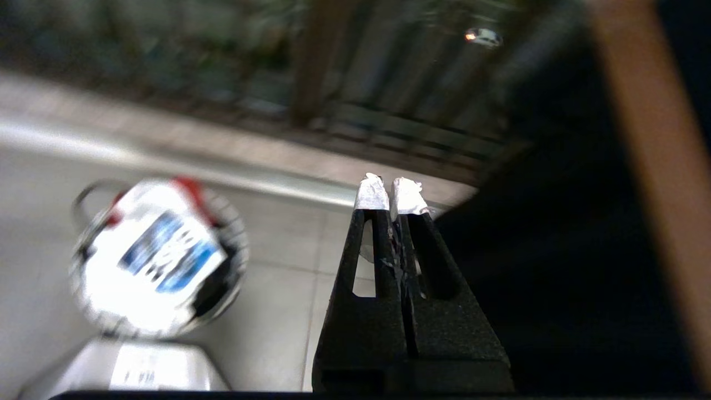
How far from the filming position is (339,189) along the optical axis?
129.0 centimetres

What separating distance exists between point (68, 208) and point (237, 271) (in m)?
0.69

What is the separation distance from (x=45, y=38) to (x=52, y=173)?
44.5 centimetres

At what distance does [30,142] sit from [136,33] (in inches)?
24.64

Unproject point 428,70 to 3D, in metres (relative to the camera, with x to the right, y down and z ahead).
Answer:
(0.168, -0.312, 0.850)

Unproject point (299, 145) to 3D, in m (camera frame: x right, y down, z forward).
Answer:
(-0.183, -0.173, 1.116)

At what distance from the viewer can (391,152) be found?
1.15 metres

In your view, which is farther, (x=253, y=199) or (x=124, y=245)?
(x=253, y=199)

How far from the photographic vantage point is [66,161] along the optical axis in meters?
1.15

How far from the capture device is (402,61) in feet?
2.77

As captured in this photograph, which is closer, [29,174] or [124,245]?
[124,245]

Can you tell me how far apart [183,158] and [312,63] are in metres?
0.58

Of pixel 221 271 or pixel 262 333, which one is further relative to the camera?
pixel 262 333

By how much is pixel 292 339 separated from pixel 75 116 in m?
0.92

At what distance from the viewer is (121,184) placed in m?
1.17

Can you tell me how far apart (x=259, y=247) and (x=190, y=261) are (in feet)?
1.48

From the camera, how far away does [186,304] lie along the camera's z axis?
31.29 inches

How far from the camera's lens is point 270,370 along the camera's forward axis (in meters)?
1.13

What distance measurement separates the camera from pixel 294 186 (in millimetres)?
1277

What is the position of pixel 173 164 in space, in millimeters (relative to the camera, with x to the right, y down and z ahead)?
(-615, -123, 1175)

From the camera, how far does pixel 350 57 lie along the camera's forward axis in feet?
2.74
